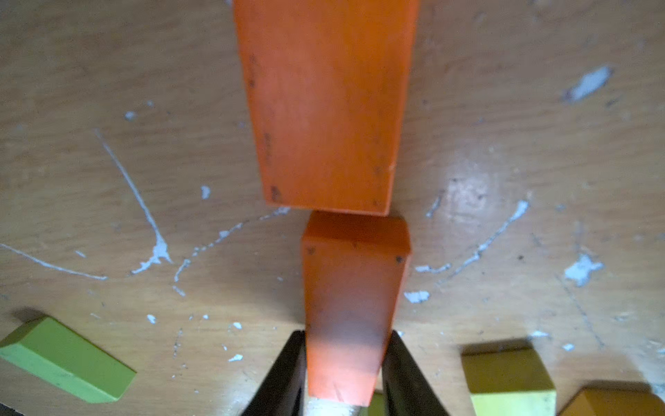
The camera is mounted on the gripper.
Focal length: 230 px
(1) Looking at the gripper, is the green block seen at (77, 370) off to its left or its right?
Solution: left
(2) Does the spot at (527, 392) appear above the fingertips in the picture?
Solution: no
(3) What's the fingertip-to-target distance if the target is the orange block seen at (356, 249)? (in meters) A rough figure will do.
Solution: about 0.06 meters
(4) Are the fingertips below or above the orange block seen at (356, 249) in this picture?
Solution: below
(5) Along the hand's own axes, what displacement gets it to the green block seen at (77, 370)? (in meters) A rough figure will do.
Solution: left by 0.14 meters / down by 0.04 meters / forward by 0.01 meters
